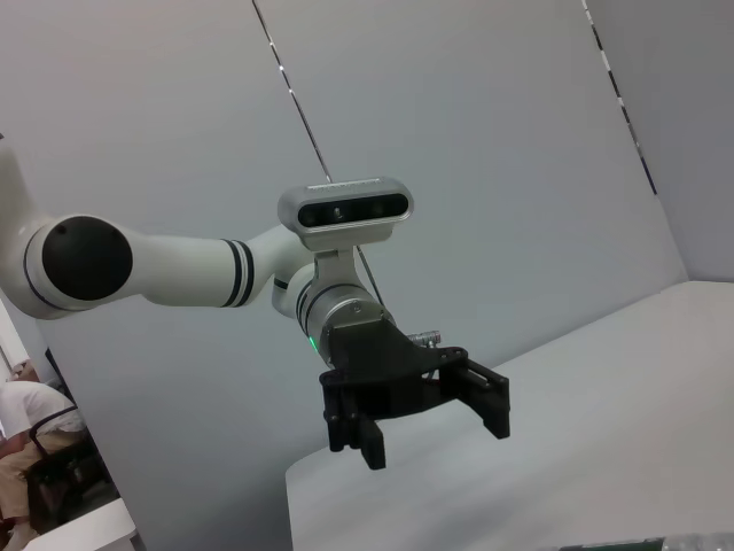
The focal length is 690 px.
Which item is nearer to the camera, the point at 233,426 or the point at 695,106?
the point at 695,106

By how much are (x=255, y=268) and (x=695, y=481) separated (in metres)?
0.377

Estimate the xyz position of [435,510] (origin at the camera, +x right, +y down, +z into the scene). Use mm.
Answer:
(54, 207, 621)

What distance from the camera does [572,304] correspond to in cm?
95.6

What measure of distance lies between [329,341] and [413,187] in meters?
0.479

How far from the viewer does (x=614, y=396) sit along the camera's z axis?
70.3 cm

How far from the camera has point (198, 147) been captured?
89.4cm

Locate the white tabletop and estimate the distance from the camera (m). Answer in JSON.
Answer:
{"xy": [551, 436], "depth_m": 0.670}

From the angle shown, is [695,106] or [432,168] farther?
[432,168]

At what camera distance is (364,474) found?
77.3 centimetres

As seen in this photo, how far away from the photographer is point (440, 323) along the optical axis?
0.945 metres

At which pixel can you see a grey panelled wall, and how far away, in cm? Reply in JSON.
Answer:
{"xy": [482, 138], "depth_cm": 92.9}

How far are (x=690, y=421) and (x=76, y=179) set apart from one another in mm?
739

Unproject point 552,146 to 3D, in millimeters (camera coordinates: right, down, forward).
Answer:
(239, -176, 937)

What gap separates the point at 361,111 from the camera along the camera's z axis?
2.992 feet

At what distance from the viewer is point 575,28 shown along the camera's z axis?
923 millimetres

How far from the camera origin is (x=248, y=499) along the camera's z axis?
93.9cm

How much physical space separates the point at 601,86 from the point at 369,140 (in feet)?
1.044

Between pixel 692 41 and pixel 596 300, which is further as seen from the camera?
pixel 596 300
